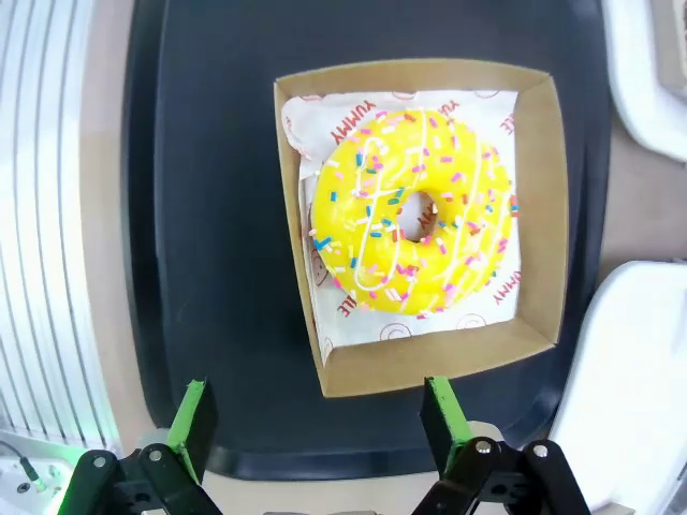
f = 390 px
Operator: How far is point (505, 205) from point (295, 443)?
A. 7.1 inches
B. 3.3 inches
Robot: A
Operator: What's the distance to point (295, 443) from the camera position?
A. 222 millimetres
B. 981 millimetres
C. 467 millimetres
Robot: A
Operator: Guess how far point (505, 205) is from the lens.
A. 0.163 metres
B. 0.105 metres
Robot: A
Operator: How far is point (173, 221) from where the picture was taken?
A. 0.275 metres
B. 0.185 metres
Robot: B
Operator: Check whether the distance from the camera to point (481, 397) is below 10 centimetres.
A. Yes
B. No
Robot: B
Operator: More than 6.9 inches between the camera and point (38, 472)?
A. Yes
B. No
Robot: A
